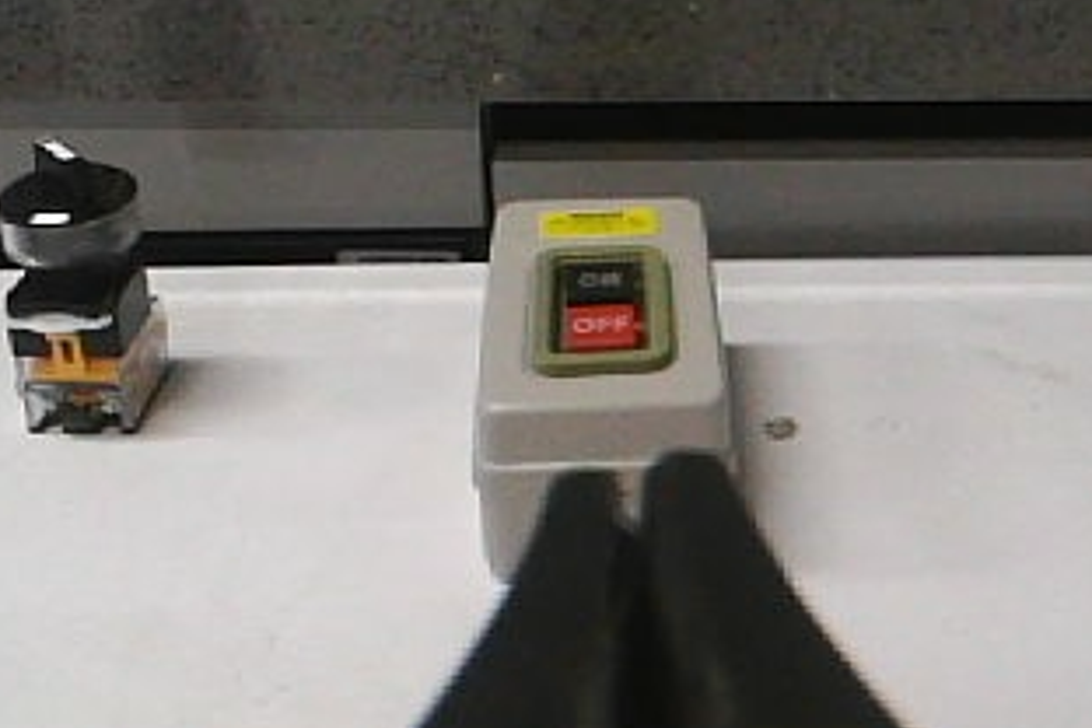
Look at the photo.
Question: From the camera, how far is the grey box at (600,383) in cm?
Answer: about 38.7 centimetres

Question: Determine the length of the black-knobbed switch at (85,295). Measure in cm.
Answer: about 7.5 centimetres

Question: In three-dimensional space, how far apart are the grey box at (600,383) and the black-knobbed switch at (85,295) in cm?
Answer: about 14.0 centimetres

